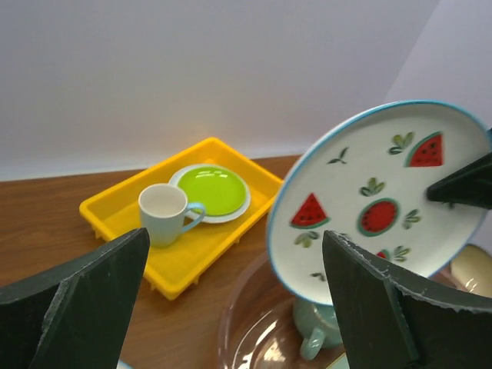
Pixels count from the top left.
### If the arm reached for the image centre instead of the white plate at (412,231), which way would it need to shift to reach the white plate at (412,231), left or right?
right

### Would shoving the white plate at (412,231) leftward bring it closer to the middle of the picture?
yes

